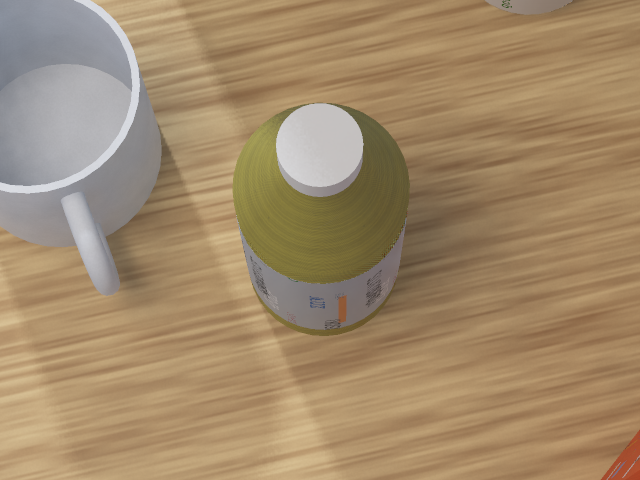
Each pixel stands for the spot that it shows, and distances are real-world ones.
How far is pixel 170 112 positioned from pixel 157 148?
2.7cm

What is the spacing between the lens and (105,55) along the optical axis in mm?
766

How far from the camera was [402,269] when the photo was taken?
30.52 inches

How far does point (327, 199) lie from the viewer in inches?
24.43

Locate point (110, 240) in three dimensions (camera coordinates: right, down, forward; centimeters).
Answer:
(-9.3, 0.0, 78.0)

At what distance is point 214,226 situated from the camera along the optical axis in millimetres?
781

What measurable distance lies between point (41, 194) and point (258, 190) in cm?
10.4

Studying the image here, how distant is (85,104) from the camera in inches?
31.13

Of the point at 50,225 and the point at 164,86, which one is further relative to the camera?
the point at 164,86

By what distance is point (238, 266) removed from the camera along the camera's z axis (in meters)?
0.776

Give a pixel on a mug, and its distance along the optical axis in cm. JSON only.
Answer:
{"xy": [71, 128], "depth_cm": 78.8}

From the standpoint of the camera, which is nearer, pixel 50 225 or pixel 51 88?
pixel 50 225

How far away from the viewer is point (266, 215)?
639mm

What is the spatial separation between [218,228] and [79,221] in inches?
3.75

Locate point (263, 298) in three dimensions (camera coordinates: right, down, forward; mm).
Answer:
(-24, 25, 748)

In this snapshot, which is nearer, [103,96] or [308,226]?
[308,226]

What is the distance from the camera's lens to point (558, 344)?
0.766m
